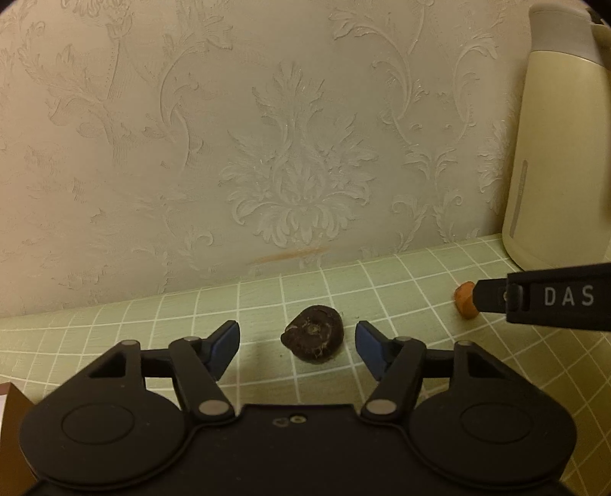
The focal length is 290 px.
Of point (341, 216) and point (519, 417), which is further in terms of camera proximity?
point (341, 216)

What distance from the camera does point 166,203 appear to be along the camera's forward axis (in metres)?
0.233

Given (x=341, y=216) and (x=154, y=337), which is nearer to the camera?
(x=154, y=337)

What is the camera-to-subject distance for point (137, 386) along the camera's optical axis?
0.062 metres

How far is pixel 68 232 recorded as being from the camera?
0.225 meters

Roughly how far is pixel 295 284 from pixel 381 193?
0.117m

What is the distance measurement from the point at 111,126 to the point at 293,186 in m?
0.174

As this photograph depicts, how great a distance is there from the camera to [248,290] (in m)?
0.247

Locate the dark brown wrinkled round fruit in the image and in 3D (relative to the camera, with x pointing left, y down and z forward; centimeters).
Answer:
(313, 338), at (-0.8, 5.0, 17.3)

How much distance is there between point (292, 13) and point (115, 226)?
0.248 metres

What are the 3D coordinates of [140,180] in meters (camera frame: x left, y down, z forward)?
(0.141, -0.068, 0.217)

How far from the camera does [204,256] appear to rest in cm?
26.5

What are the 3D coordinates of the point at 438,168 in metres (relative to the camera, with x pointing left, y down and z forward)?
(-0.137, -0.089, 0.250)

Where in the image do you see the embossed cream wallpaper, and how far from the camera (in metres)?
(267, 134), 0.217 metres

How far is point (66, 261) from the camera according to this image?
239 millimetres

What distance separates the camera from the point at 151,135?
7.87 inches

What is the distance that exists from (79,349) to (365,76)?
35.0 cm

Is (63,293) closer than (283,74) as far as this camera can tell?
No

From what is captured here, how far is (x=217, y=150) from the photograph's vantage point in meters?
0.217
